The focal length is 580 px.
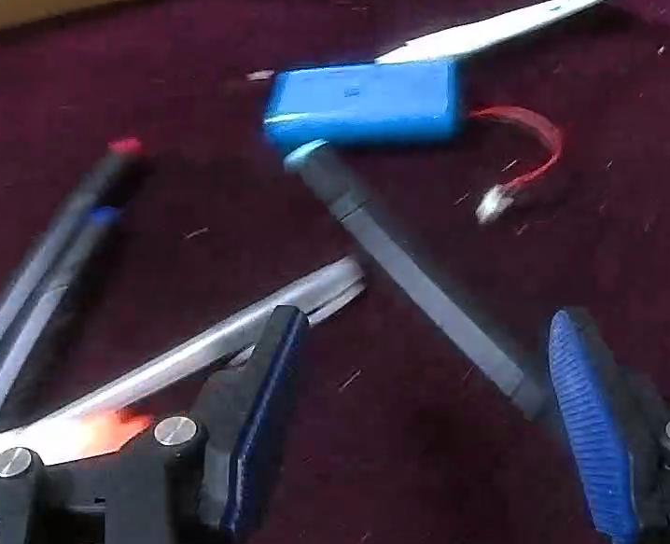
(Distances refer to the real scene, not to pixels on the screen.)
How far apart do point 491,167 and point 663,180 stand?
6.0 centimetres

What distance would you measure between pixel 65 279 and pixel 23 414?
0.175 feet

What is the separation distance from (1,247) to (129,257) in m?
0.078

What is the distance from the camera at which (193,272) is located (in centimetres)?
19.9

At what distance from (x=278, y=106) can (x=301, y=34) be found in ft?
0.217

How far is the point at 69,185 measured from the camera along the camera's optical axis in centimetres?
23.8

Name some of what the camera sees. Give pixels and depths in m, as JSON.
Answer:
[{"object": "grey marker", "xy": [419, 282], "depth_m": 0.163}]

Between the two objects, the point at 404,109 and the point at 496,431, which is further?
the point at 404,109

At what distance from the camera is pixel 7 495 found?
7.1cm

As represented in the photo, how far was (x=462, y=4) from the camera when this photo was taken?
23.0 cm

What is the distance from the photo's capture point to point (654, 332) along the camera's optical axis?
147 millimetres

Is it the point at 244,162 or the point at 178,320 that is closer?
the point at 178,320

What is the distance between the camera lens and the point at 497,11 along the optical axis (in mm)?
222

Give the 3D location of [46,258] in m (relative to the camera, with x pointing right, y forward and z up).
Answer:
(-0.113, 0.204, 0.001)

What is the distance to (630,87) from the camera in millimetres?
188

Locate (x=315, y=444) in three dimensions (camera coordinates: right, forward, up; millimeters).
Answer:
(-7, 161, -50)

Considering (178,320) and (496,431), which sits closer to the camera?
(496,431)

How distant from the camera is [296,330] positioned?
0.114 meters
